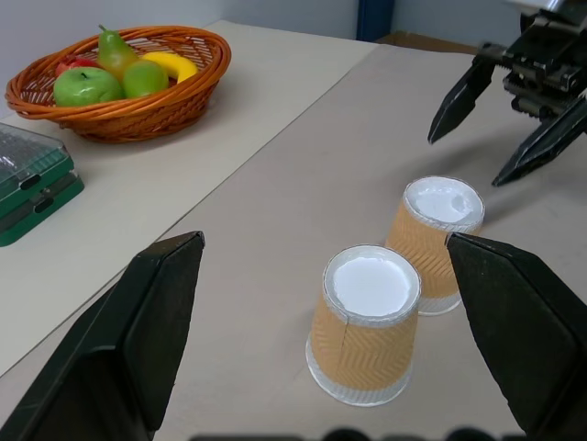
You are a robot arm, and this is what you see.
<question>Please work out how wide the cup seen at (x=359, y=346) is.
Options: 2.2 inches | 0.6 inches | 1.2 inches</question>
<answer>2.2 inches</answer>
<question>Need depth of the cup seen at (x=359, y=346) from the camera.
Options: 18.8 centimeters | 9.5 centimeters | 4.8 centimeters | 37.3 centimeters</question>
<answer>18.8 centimeters</answer>
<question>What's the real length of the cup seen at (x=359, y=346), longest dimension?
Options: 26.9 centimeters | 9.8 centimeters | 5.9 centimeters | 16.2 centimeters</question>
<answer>9.8 centimeters</answer>
